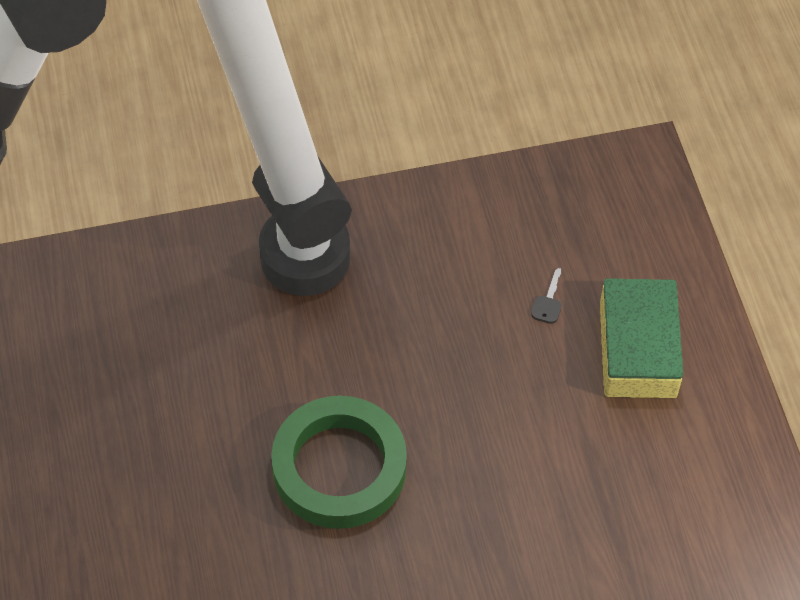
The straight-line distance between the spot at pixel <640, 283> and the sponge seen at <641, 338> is 0.06 m.
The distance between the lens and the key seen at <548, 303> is 1.68 m.
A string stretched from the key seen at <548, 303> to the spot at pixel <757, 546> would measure 0.28 m.
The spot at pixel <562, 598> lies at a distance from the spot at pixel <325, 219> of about 0.37 m.
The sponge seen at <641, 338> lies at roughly 1.62 m from the camera.
